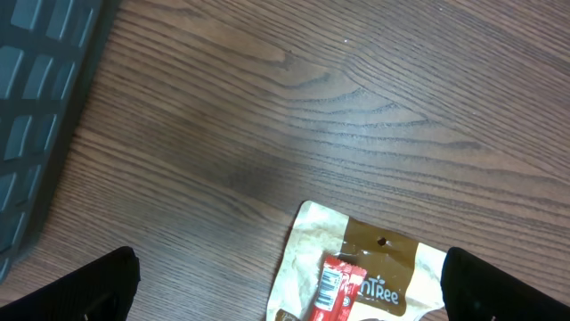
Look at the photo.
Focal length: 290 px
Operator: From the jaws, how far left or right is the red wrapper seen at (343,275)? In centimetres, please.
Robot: 4.6 centimetres right
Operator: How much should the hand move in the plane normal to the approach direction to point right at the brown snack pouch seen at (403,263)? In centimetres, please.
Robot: 10.4 centimetres right, 12.2 centimetres down
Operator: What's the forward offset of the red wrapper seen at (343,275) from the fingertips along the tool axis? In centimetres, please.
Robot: 9.6 centimetres
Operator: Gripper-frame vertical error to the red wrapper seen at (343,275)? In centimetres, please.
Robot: 11.1 centimetres down
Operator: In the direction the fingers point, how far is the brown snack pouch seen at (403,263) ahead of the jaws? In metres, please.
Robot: 0.120 metres
